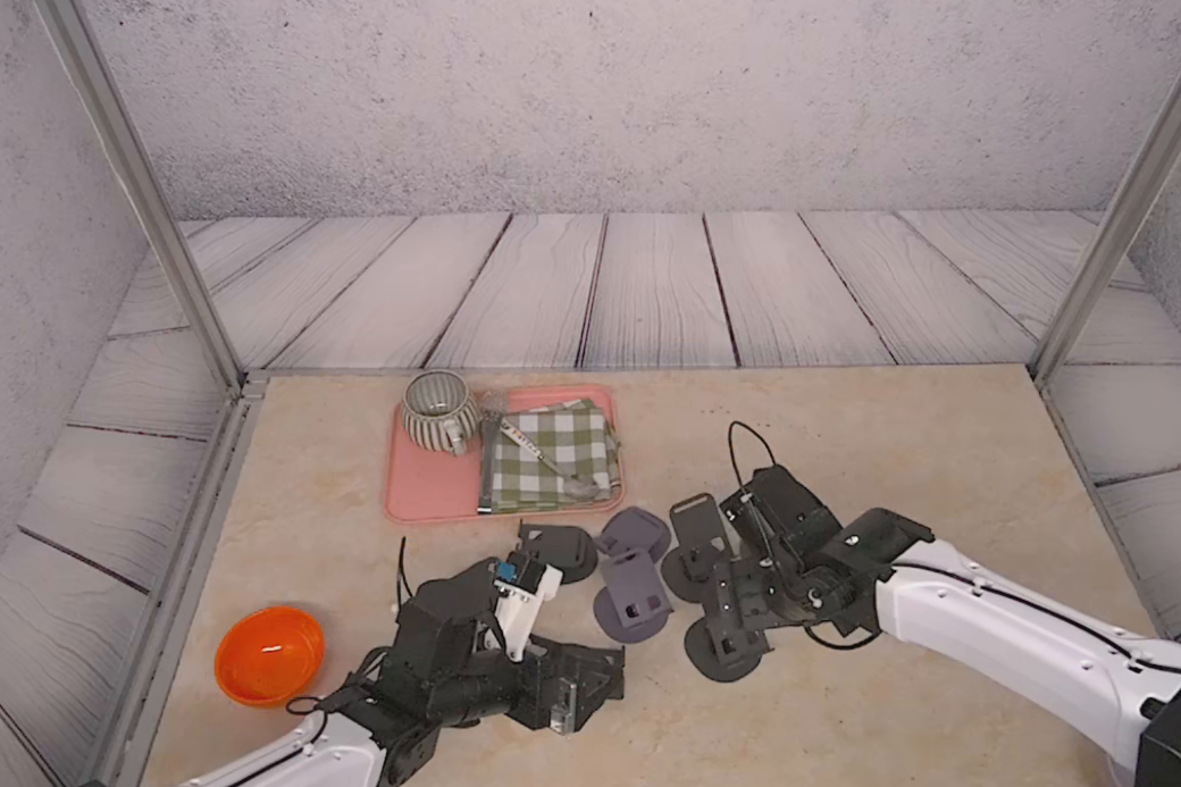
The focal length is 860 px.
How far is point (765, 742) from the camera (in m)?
0.89
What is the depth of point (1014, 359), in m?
1.26
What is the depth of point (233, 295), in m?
1.17
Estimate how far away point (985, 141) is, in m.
1.01
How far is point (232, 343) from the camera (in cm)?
123.7
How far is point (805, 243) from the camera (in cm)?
111.6
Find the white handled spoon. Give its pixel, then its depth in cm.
(585, 487), 107.8 cm
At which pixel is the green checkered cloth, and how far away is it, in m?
(577, 437), 1.144 m
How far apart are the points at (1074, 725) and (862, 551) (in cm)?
16.4
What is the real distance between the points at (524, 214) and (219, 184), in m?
0.37
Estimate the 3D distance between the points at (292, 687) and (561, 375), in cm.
56.8
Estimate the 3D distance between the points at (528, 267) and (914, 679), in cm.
68.6
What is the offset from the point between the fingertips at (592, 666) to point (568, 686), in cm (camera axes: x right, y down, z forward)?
-2.1, -0.9, -10.0
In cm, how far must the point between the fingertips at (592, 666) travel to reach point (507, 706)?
11.5
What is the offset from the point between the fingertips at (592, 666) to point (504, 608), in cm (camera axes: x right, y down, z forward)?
-7.9, -6.9, -6.4
